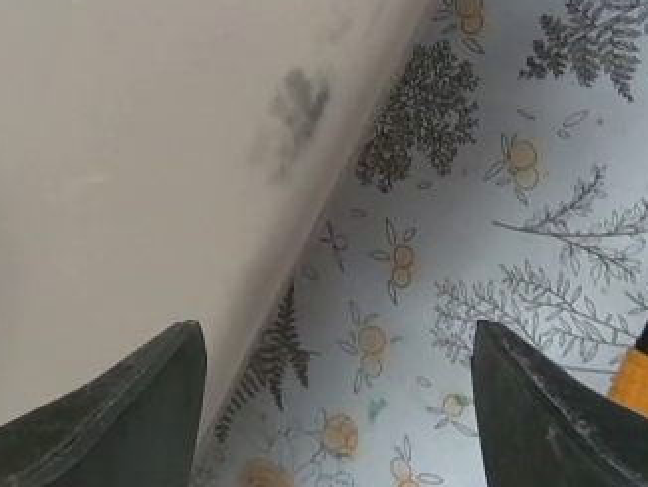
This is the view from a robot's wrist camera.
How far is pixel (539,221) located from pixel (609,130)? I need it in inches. around 1.5 inches
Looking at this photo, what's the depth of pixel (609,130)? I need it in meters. around 0.246 meters
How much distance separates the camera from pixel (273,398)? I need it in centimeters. around 34.4 centimeters
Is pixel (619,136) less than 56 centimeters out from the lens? yes
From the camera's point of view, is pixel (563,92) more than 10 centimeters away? yes
